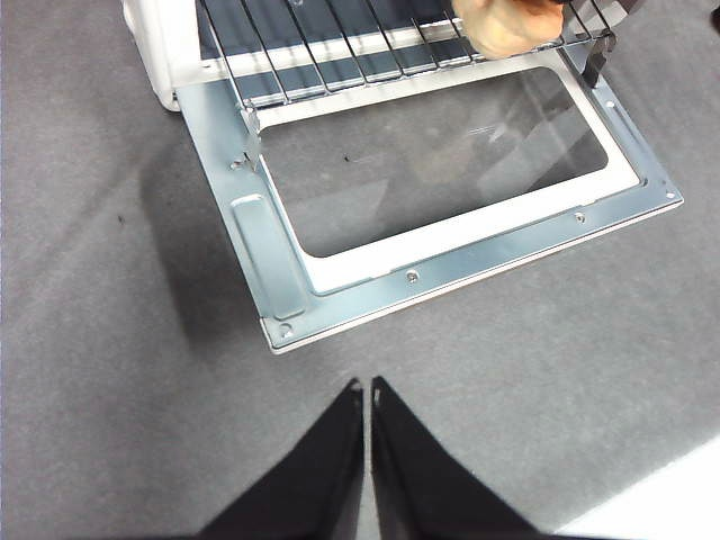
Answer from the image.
### Which direction and how far sideways to align the fingertips with the bread? In inches, please. A rough figure will do.
Right: 3 inches.

### How far forward of the tool tip is the bread, along the tool axis? In inches, please. A rough figure will do.
8 inches.

### In the eye-in-hand camera, how far vertically is the bread from the gripper's approach line? In inches, please. A rough figure will do.
Up: 4 inches.

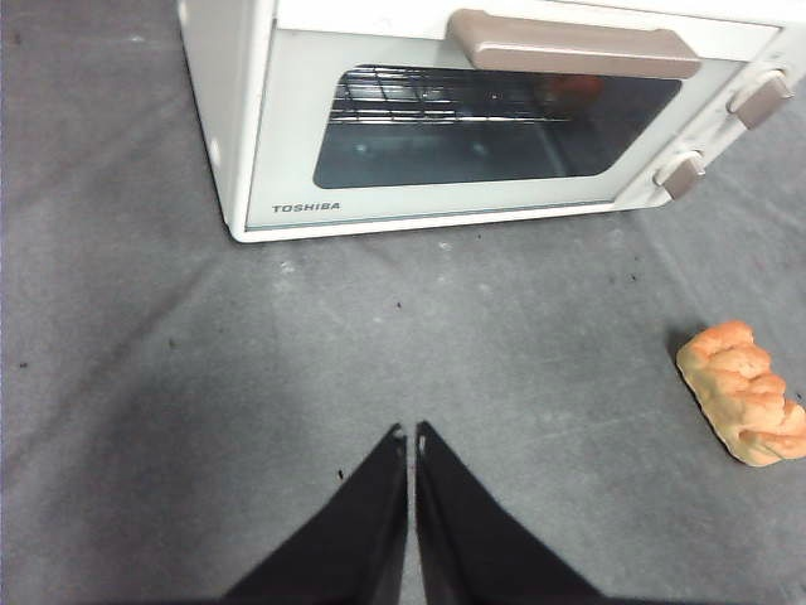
### Which direction and how far sideways to align the fingertips with the bread? In inches, please. A rough figure will do.
Right: 9 inches.

### How far forward of the tool tip is the bread, along the tool axis? In inches, please. A rough figure will do.
9 inches.

### In the eye-in-hand camera, how far vertically is the bread from the gripper's approach line? In inches, please. A rough figure will do.
Down: 6 inches.

